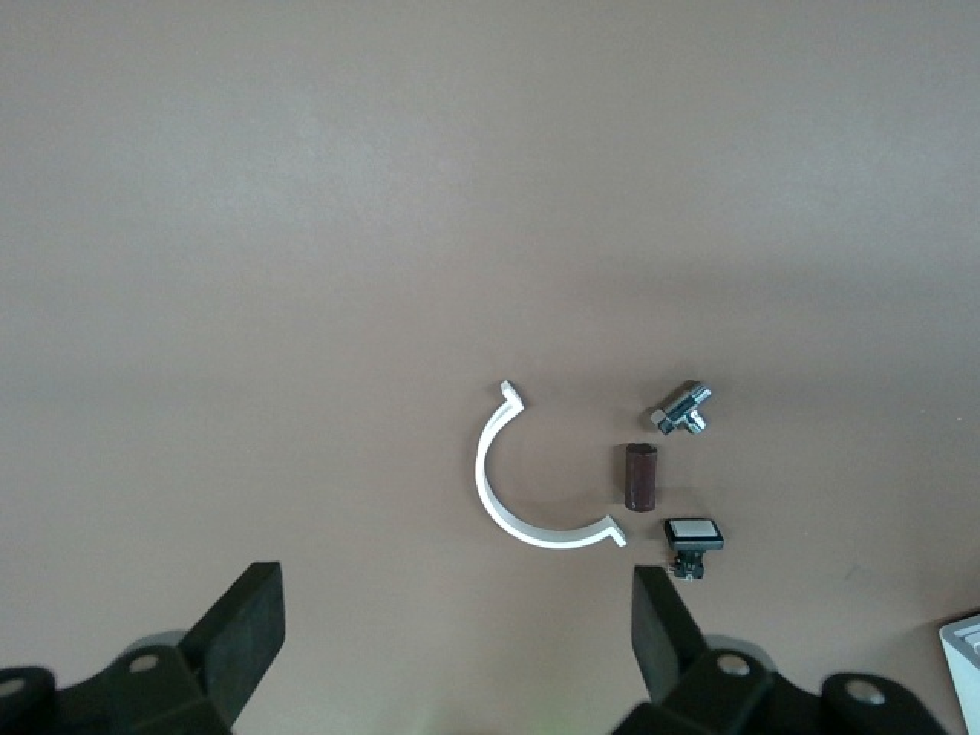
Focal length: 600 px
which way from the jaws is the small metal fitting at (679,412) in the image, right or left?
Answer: right
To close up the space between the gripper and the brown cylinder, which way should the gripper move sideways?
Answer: right
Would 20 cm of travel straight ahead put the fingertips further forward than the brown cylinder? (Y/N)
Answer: N
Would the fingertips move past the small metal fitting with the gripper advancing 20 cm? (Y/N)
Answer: N
